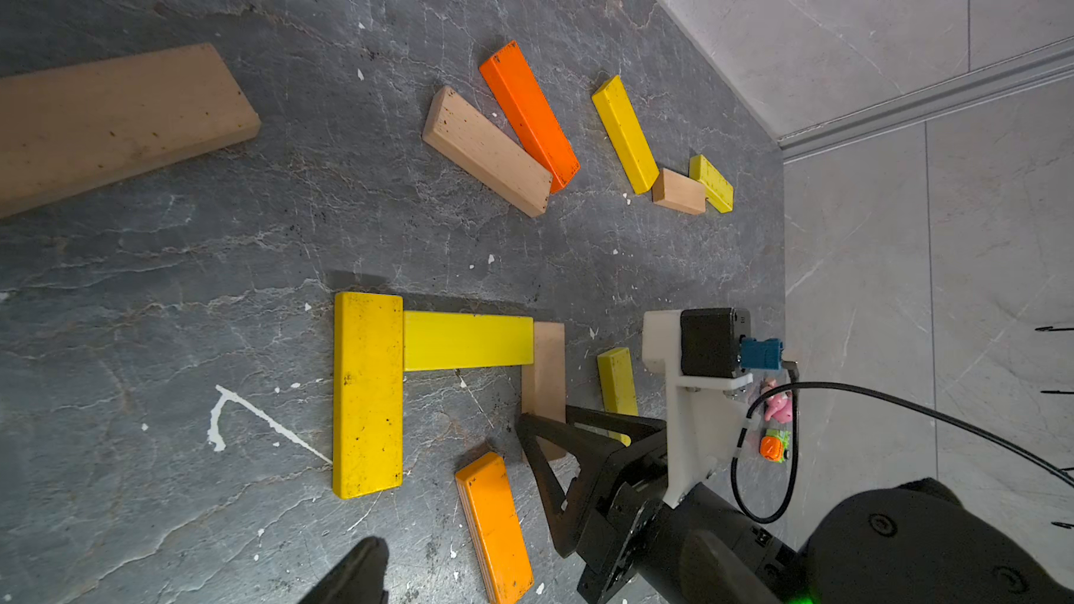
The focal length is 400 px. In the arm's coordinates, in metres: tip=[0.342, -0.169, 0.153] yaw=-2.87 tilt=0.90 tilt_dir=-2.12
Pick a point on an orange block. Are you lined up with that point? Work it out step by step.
Orange block: pixel (496, 529)
Where the gripper would land if lowered straight down: (359, 476)
Error right in the picture ≈ 0.082 m
Error up in the picture ≈ -0.042 m
Picture right, in the arm's axes = (cos(yaw), sin(yaw)) = (cos(-2.87), sin(-2.87)) = (-0.963, -0.268)
Picture up, in the arm's axes = (-sin(yaw), cos(yaw)) = (0.268, -0.963)
Move = error right × picture right + error up × picture up = 0.082 × (-0.963, -0.268) + (-0.042) × (0.268, -0.963) = (-0.090, 0.018) m
Target = tip + move = (0.342, -0.169) + (-0.090, 0.018) = (0.252, -0.151) m
Distance to move = √((-0.090)² + 0.018²) = 0.092 m
Lined up (within 0.02 m)? 0.092 ≥ 0.02, so no
